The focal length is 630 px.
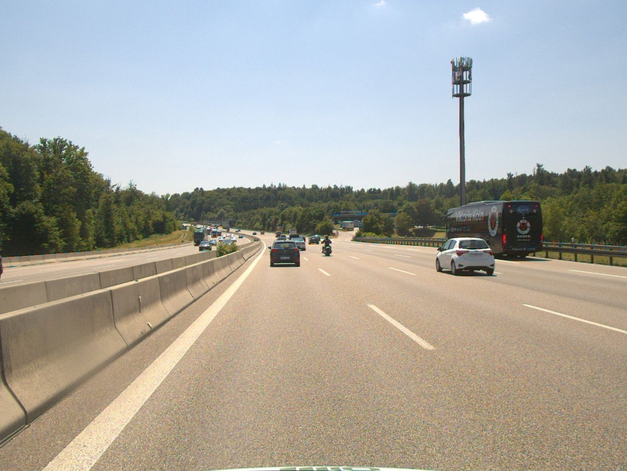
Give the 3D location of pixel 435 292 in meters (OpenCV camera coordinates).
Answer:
(3.80, 1.69, 19.85)

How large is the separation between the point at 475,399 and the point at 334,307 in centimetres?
893

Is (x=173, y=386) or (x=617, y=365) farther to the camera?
(x=617, y=365)

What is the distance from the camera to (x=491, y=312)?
14.3 meters

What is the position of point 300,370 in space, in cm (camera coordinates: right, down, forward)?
(-16, 160, 788)

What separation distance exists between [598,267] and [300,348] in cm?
2758

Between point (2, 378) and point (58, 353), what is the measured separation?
1320 mm

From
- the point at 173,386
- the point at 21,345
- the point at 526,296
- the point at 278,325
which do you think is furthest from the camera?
the point at 526,296

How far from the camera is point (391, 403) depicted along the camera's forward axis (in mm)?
6206

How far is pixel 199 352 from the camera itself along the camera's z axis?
30.1 ft

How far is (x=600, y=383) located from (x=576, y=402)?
3.40 feet

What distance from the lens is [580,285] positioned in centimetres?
2212

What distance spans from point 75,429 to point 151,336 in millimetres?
4801

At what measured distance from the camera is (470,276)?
2724cm

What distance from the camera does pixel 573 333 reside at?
11.0m

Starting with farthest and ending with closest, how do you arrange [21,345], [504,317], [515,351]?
[504,317] > [515,351] > [21,345]

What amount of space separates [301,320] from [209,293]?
22.0ft

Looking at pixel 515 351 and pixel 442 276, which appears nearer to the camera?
pixel 515 351

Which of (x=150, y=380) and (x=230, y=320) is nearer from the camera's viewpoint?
(x=150, y=380)

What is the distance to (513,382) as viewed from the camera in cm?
727

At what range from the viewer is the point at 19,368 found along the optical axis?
5345mm

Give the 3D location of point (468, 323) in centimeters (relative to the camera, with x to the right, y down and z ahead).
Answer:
(302, 163, 1244)

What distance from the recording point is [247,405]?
247 inches
